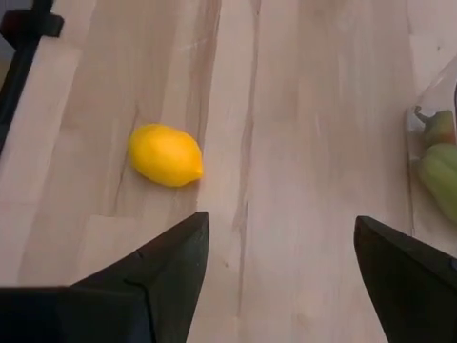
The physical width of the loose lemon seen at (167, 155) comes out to 7 centimetres.
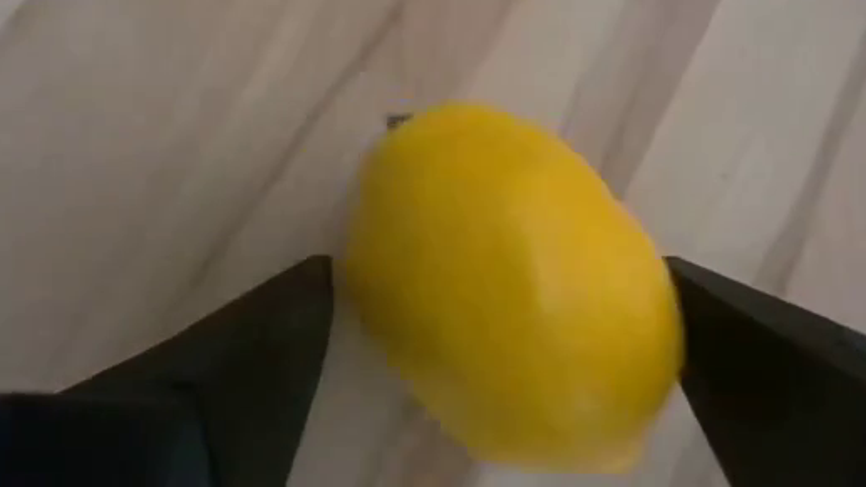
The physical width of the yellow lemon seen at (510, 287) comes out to 5 centimetres.
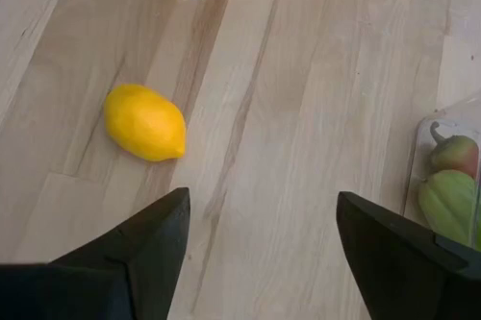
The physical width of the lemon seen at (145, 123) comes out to 6 centimetres.
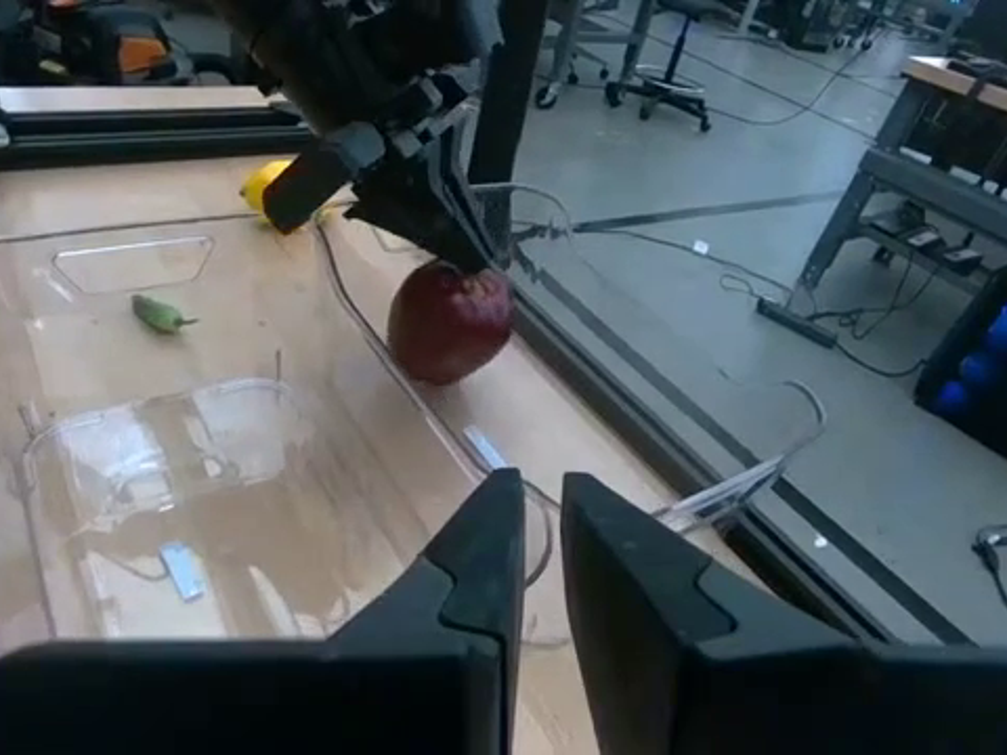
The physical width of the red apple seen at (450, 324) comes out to 7 centimetres.
